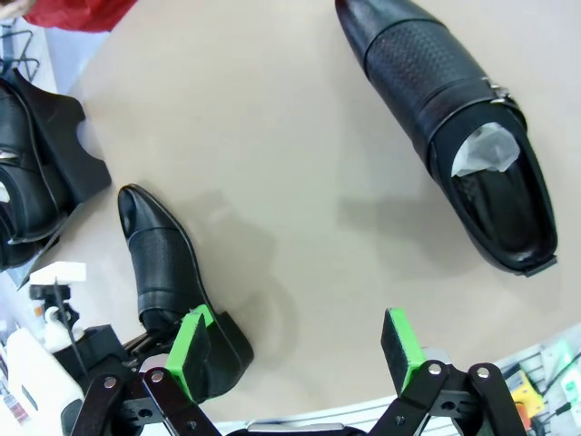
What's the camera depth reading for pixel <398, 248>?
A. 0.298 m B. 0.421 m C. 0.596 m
A
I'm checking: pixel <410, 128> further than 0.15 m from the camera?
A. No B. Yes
B
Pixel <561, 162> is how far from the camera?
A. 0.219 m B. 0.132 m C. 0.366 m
A
